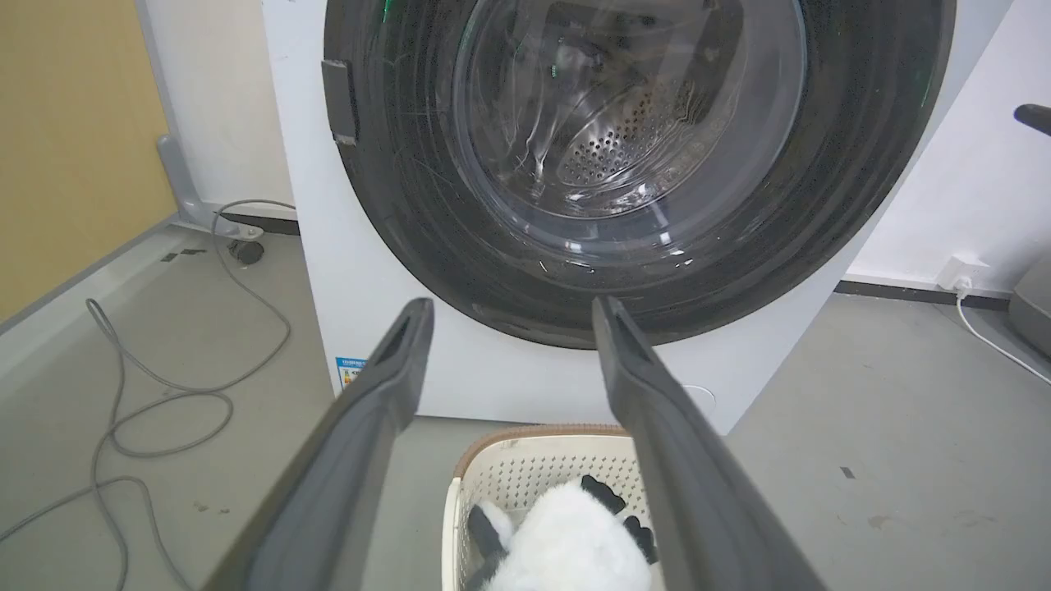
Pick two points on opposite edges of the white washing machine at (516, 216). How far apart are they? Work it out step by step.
Actual size ≈ 56.3 cm
Edges: (298, 216), (877, 216)
Size in the image = 877 - 298 = 579 px
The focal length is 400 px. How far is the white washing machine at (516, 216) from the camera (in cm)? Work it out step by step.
Depth = focal length × actual size / size in the image = 400 × 56.3 / 579 = 38.9 cm
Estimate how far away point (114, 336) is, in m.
0.674
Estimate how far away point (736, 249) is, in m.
0.402
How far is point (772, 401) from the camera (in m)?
0.760
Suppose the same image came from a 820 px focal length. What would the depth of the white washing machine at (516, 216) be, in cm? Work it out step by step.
Depth = focal length × actual size / size in the image = 820 × 56.3 / 579 = 79.7 cm
